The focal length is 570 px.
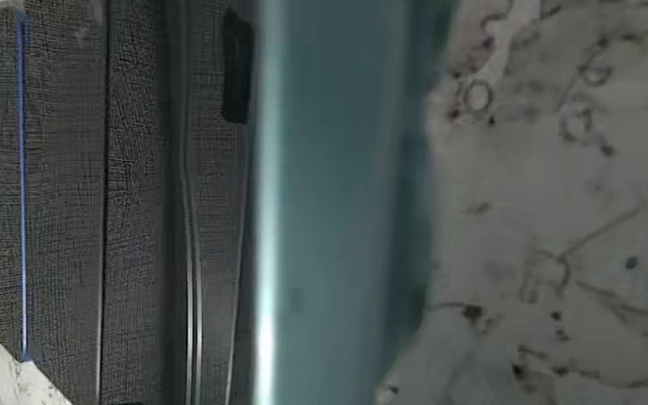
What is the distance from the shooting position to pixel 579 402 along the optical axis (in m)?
0.09

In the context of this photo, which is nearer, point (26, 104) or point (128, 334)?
point (128, 334)

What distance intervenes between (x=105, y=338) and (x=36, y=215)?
68 mm

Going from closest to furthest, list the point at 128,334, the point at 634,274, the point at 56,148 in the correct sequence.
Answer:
the point at 634,274
the point at 128,334
the point at 56,148

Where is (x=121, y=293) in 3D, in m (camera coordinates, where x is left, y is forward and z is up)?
(0.066, 0.176, -0.028)

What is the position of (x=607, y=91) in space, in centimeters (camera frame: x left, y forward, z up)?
(-4.2, 9.2, 1.5)

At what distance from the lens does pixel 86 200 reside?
190mm

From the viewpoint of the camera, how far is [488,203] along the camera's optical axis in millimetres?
104

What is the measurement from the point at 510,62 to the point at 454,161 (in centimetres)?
1.8

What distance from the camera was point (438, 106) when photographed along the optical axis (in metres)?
0.11

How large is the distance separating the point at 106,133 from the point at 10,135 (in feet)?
0.29

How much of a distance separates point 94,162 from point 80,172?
0.01m

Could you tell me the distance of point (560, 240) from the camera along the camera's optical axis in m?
0.10

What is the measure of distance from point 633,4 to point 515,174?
0.03 metres

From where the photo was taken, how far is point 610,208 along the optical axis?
0.09 m

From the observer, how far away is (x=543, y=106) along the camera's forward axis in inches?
3.86

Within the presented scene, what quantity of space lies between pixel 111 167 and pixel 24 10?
8.9 centimetres

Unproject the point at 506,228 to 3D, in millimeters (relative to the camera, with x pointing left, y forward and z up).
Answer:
(-31, 102, -5)

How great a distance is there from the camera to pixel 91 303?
0.19m

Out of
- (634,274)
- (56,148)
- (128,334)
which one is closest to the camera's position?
(634,274)

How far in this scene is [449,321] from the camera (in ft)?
0.36

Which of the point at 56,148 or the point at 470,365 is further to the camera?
the point at 56,148

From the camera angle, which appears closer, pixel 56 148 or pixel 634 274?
pixel 634 274
